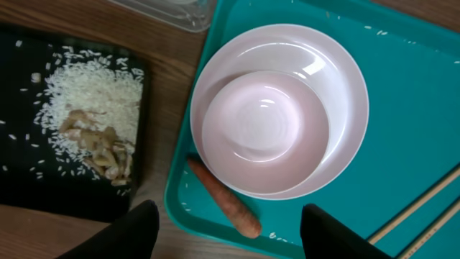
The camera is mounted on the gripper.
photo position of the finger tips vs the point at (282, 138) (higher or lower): lower
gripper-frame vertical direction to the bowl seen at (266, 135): down
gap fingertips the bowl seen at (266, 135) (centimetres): 18
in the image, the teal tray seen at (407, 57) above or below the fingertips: above
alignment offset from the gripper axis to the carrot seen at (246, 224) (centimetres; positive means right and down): (2, 14)
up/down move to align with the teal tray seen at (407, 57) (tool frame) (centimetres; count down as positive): -3
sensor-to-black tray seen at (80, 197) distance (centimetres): 28
